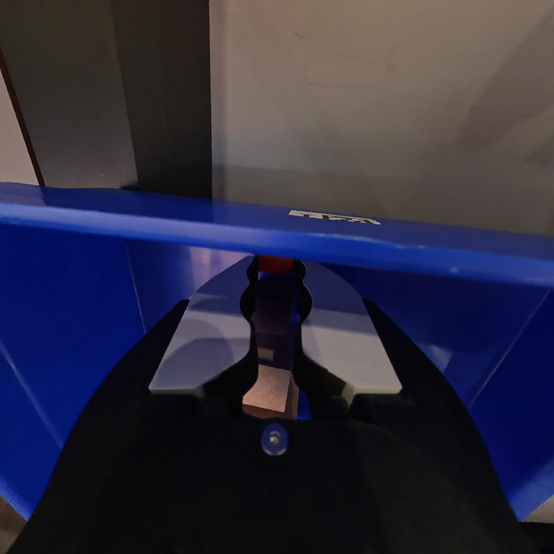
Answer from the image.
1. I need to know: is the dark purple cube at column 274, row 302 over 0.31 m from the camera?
No.
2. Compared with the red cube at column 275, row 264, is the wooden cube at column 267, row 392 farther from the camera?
Yes.
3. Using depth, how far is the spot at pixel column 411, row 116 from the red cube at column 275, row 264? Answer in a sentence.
A string stretched from the spot at pixel column 411, row 116 to the red cube at column 275, row 264 would measure 0.095 m.
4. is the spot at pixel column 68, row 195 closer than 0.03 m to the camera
No.
